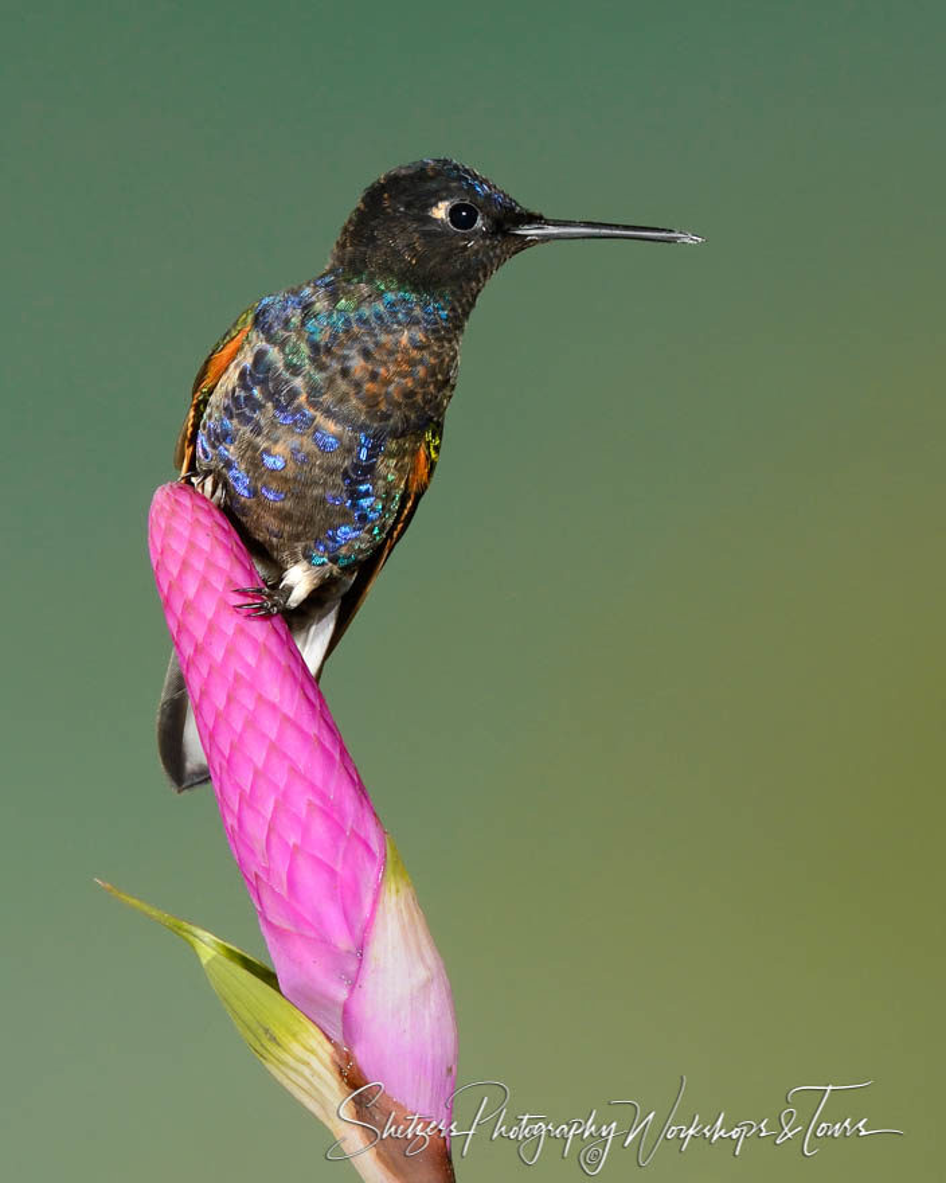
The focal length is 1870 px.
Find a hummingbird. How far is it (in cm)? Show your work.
Position in the image: (346, 401)
Endpoints: (163, 761), (469, 170)
Apparent size = √((469 − 163)² + (761 − 170)²) = 666 px
Actual size ≈ 6.8 cm
Depth = focal length × actual size / apparent size = 1870 × 6.8 / 666 = 19.1 cm
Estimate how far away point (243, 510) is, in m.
0.193
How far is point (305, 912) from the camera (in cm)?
16.8
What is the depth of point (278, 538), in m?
0.192
